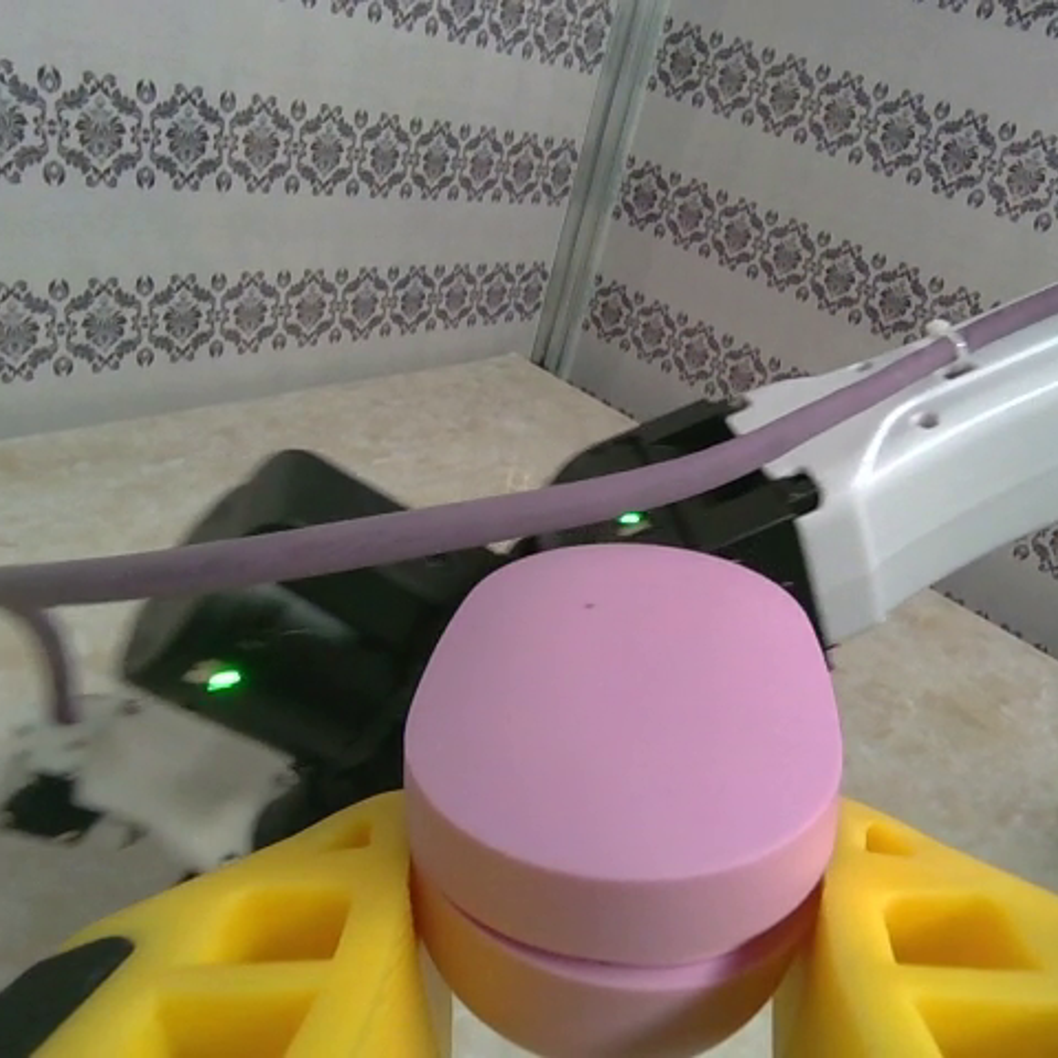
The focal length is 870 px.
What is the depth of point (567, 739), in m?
0.072
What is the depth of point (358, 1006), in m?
0.056
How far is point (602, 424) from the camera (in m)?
0.897
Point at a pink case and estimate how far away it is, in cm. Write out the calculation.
Position in the image: (622, 728)
Edge pixels: (406, 801), (838, 801)
Span in pixels = 838 - 406 = 432 px
Actual span ≈ 3.4 cm
Distance from the camera = focal length · actual span / span in pixels = 870 · 3.4 / 432 = 6.8 cm
